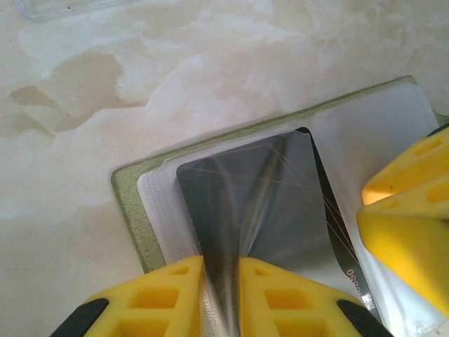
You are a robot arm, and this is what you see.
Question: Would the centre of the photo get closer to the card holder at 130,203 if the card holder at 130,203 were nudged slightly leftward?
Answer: no

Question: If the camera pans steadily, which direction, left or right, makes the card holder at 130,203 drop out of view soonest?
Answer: right

